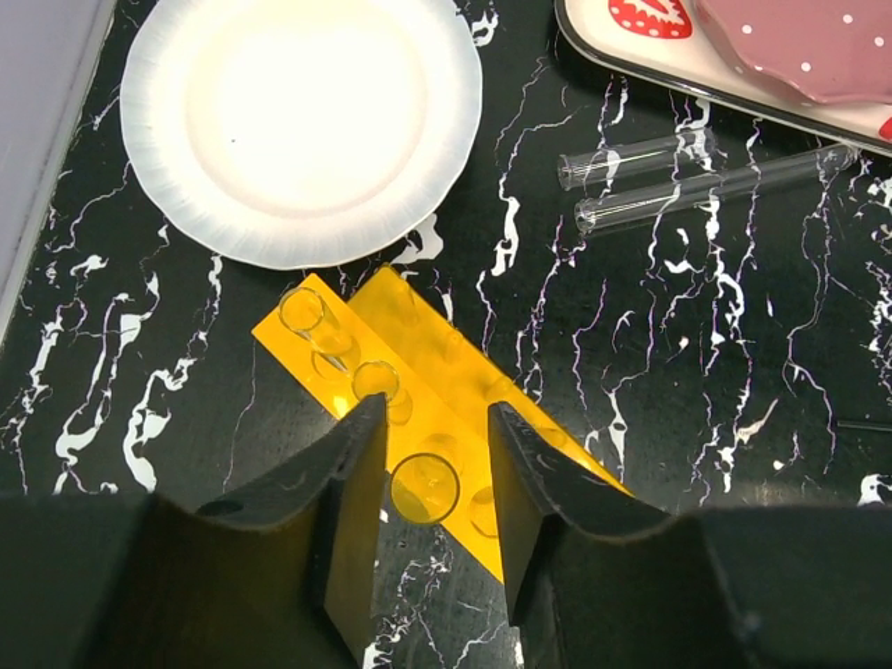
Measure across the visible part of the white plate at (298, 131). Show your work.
Real size ~ 20.0 cm
Edges: (123, 134), (474, 134)
Size in the image = 474 - 123 = 351 px
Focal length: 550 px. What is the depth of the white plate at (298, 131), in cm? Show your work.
Distance from the camera = focal length * real size / size in the image = 550 * 20.0 / 351 = 31.3 cm
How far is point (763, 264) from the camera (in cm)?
33.8
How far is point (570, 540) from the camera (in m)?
0.065
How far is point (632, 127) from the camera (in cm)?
35.1
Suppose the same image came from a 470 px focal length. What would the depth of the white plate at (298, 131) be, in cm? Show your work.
Distance from the camera = focal length * real size / size in the image = 470 * 20.0 / 351 = 26.8 cm
